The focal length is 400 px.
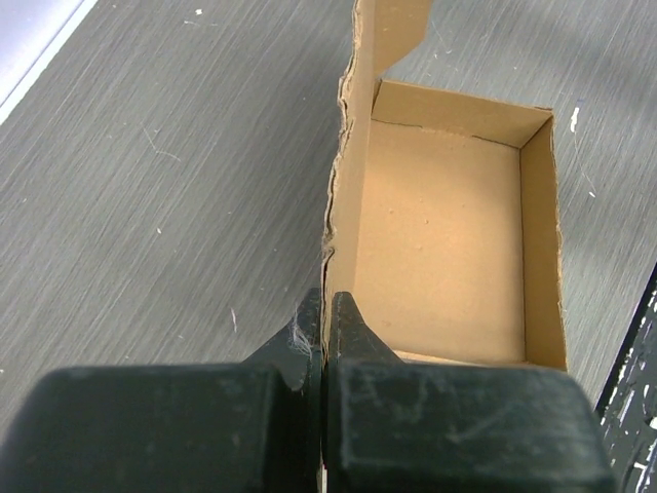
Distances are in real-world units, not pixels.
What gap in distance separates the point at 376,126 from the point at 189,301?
27.0 cm

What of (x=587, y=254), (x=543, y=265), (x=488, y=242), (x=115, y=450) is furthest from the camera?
(x=587, y=254)

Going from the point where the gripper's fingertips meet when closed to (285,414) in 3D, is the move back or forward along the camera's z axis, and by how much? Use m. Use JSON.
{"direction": "back", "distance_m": 0.101}

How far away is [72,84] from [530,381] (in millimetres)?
542

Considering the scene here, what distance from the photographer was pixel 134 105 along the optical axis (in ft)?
1.450

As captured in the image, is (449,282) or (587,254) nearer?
(449,282)

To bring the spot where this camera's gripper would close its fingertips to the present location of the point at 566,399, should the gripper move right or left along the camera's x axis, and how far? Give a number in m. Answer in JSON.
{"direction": "right", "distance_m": 0.022}

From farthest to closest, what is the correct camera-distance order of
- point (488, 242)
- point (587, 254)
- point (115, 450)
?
point (587, 254) → point (488, 242) → point (115, 450)

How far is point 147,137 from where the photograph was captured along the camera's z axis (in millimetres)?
437

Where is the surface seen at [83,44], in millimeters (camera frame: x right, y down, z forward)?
(-277, -230, 450)

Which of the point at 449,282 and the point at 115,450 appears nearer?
the point at 115,450

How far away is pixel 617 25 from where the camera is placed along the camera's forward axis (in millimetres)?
491

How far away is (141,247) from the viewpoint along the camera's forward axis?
41.9cm

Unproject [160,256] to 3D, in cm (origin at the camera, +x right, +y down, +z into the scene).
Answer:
(-17.5, 0.8, 41.8)

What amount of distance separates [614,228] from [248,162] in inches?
16.37

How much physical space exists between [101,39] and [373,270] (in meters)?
0.402

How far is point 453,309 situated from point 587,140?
26.8cm

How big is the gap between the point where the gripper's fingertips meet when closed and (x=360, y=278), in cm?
25.1

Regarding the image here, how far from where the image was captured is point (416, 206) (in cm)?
41.6

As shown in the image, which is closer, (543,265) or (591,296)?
(543,265)

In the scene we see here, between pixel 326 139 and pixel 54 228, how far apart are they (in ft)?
0.995

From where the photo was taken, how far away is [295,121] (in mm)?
450

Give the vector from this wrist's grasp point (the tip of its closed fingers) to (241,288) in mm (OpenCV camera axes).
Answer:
(-88, 24, 268)

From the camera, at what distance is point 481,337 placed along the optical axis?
1.284 ft

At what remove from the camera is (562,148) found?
18.17 inches

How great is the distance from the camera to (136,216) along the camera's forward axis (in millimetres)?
423

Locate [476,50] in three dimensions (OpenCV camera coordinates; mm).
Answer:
(176, -235, 476)
